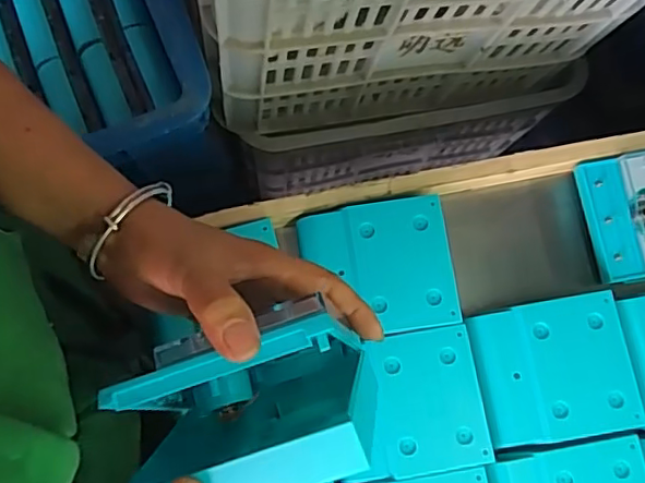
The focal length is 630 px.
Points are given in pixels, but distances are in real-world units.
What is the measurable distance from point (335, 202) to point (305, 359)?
0.171m

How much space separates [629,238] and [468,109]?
0.278 metres

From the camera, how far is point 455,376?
473 millimetres

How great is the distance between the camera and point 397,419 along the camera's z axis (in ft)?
1.529

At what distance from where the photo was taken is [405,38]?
552 millimetres

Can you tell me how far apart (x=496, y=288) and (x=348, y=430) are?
0.278m

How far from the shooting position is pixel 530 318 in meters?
0.480

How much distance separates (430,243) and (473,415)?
132mm

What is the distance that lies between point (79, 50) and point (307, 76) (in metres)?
0.212

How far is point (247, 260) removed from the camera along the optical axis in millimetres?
320

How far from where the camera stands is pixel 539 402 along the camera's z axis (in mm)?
470

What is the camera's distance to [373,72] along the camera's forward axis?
61.4 cm

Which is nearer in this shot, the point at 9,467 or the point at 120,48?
the point at 9,467

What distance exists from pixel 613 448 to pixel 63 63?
0.571 m

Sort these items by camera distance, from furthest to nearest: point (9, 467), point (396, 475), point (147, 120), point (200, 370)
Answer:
point (147, 120), point (396, 475), point (200, 370), point (9, 467)

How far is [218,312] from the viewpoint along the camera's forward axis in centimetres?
27.7

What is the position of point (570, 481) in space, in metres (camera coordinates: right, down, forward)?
(0.178, 0.172, 0.457)

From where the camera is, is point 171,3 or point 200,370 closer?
point 200,370

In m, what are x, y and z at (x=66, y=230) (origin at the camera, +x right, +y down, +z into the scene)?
(-0.136, -0.006, 0.333)

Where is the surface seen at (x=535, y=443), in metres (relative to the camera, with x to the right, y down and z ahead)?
(0.155, 0.147, 0.463)

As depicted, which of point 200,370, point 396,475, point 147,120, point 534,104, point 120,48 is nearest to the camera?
point 200,370

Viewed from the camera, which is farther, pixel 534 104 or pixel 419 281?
pixel 534 104

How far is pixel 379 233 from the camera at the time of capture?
1.612 feet
